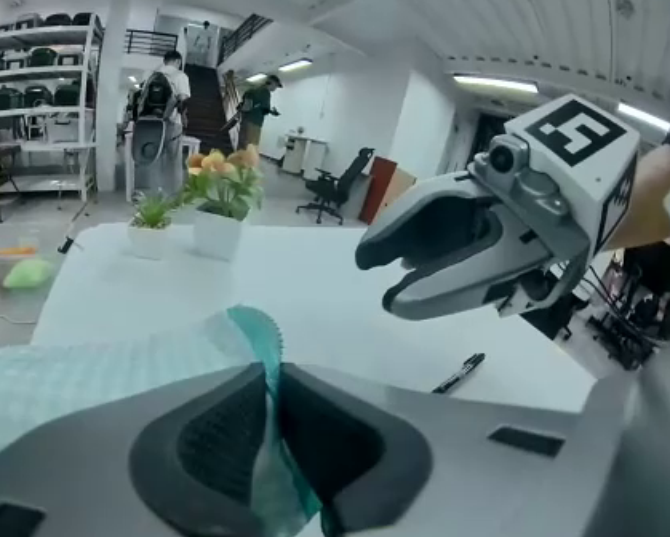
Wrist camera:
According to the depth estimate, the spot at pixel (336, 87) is 12 feet from the camera.
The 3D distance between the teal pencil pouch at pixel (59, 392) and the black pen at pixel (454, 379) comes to 1 foot.
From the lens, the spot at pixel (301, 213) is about 10 feet away.
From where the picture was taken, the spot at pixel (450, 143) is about 14 feet away.
